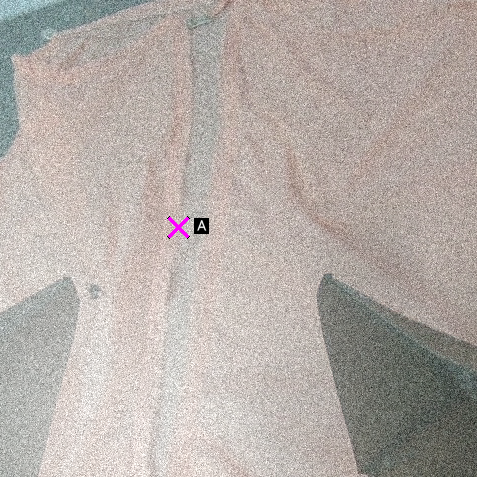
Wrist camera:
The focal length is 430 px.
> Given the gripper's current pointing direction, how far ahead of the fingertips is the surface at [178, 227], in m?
0.149 metres
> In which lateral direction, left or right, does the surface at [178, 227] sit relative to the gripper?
left
